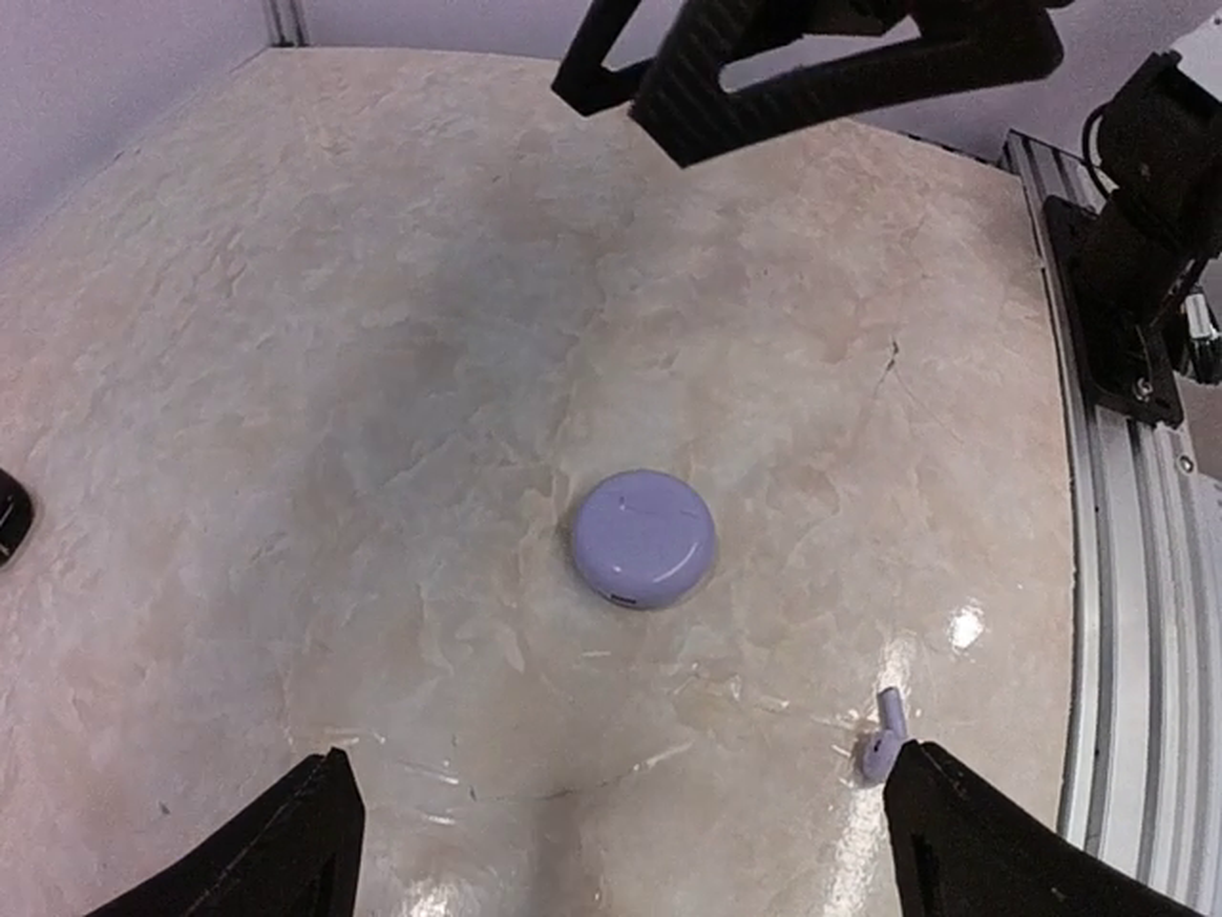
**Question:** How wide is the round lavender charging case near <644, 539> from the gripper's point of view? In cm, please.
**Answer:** Approximately 5 cm.

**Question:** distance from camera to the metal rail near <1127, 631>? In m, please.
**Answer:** It's 0.22 m away.

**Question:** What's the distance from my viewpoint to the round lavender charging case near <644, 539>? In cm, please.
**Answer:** Maybe 22 cm.

